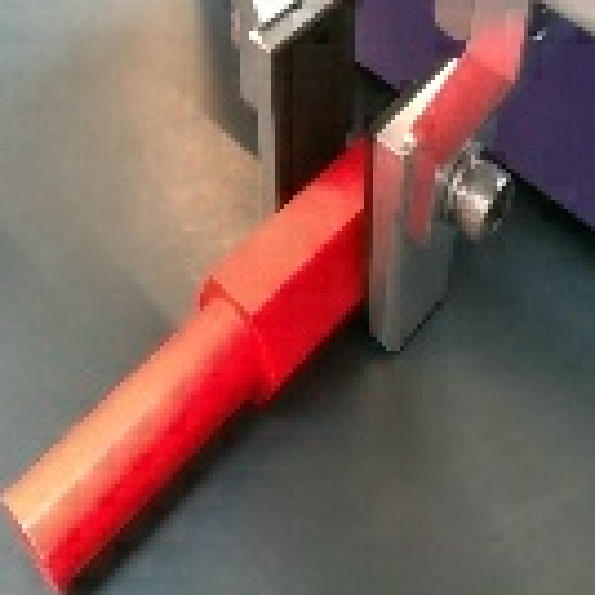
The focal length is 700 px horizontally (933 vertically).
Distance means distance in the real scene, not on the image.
The distance separating point (24, 361) and point (295, 397) is roughly 5.6 centimetres.
For point (24, 361) versus point (46, 495), closer to the camera is point (46, 495).
The camera's distance to point (126, 561) comes out to 11.8 centimetres.
